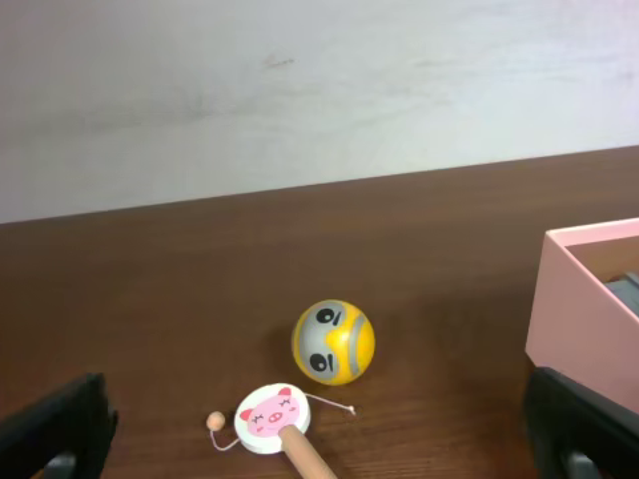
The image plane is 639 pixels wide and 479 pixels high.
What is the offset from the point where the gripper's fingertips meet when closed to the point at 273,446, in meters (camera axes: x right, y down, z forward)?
(-0.028, 0.093, 0.170)

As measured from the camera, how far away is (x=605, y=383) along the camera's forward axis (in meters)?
0.23

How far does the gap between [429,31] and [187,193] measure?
40.3cm

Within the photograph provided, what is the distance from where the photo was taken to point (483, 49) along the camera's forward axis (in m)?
0.55

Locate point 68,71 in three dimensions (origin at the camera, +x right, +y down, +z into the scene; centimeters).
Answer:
(-32.7, -21.9, 56.2)

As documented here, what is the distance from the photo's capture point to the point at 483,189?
1.819ft

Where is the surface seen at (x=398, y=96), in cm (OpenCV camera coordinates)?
(10.7, -19.2, 58.0)

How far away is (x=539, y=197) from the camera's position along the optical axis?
0.52 m

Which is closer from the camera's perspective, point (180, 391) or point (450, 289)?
point (180, 391)

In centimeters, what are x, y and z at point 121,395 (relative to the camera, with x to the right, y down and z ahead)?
(-15.1, 11.9, 32.9)

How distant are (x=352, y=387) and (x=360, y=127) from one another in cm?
39.5

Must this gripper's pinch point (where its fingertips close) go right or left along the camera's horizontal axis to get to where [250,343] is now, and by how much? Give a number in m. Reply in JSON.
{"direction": "left", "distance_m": 0.057}

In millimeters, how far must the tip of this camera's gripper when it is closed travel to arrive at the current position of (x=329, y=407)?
215

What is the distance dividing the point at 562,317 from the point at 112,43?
0.58 m

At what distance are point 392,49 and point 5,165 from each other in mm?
568

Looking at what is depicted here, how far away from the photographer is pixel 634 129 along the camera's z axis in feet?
1.99

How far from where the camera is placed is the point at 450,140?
61.1 cm

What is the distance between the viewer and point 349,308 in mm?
299

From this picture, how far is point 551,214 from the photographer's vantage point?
1.569 feet

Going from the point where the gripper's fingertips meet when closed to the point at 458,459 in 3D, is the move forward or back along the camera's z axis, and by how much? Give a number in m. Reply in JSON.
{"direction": "forward", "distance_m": 0.156}

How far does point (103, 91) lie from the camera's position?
575 millimetres

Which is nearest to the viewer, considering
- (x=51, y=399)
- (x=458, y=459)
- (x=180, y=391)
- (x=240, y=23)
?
(x=51, y=399)

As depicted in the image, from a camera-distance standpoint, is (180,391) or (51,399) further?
(180,391)

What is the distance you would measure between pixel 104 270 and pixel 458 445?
1.375ft

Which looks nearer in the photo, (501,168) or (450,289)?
(450,289)

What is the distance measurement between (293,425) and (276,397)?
2.7cm

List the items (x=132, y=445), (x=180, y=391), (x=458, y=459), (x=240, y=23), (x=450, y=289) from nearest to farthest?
(x=458, y=459), (x=132, y=445), (x=180, y=391), (x=450, y=289), (x=240, y=23)
